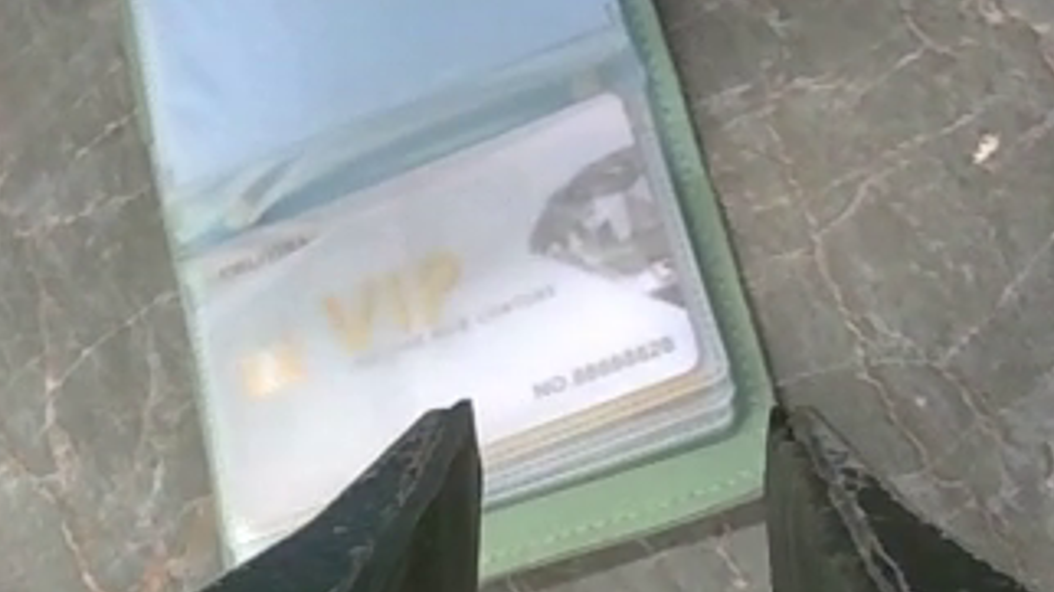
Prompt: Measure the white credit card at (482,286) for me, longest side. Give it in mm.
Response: 92 millimeters.

